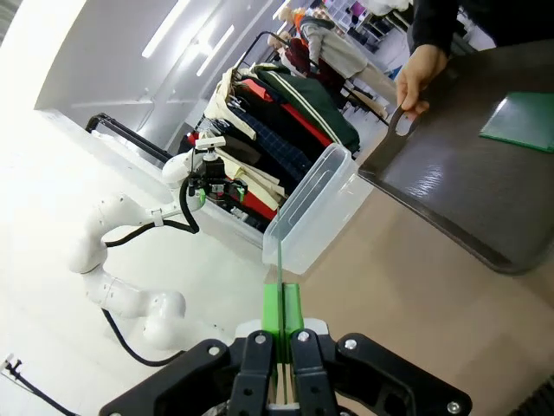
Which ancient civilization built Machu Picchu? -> The Inca
the depth at the spot at <280, 162>? A rough figure will do. Write numbers in words. -> One hundred eighty-six centimetres
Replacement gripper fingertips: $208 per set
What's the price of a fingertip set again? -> $208 per set
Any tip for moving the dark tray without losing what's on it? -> Keep it level and grip it by the handles so the green item doesn't slide off.
Is the spot at <303, 347> nearer the camera than the spot at <241, 256>, or is it the reverse? -> The spot at <303, 347>
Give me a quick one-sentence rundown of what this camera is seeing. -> A gripper with green fingertips points over a brown table with a clear plastic bin, while a hand holds a dark tray with a green item on it, and a white robot arm and a rack of clothes are visible beyond.
Find the depth of the tray located at <451, 191>. A rough figure will do. Write numbers in words. -> Thirty-three centimetres
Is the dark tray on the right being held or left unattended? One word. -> Held
Estimate depth: the spot at <184, 119>. A rough figure will do. Write numbers in words. -> Six hundred three centimetres
